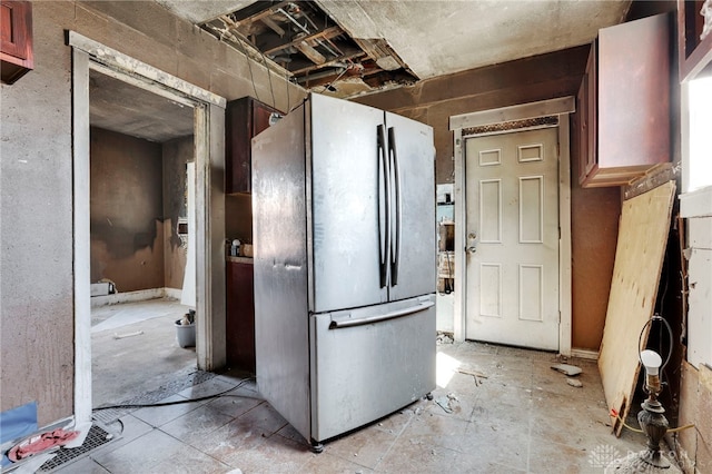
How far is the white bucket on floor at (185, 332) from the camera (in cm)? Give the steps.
Edges: (182, 320), (182, 348)
Real size ≈ 28.8 cm
Size in pixels = 348 − 320 = 28 px
Focal length ≈ 330 px
Depth = focal length × real size ÷ size in pixels = 330 × 28.8 ÷ 28 = 339.4 cm
